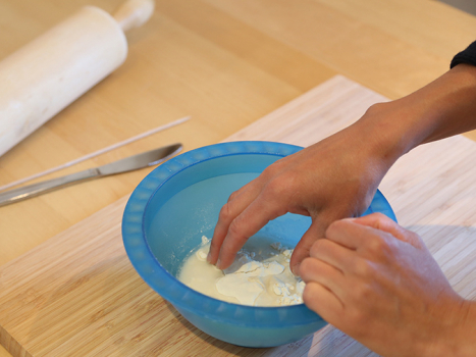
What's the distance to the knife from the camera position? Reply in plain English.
Somewhere near 83.8 centimetres.
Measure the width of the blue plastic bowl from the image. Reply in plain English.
Something like 20.0 centimetres.
